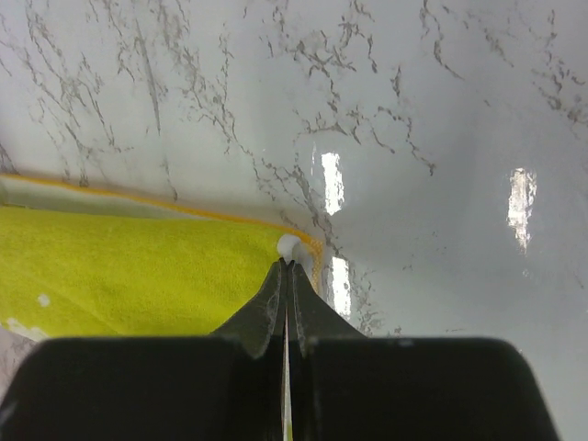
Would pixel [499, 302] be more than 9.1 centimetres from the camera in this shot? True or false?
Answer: true
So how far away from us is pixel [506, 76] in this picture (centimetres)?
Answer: approx. 11.5 centimetres
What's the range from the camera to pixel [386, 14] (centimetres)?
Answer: approx. 12.4 centimetres
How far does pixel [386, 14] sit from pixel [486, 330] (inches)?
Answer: approx. 4.9 inches
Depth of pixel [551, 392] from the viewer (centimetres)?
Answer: approx. 13.9 centimetres
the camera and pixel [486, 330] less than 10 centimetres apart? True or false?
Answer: false
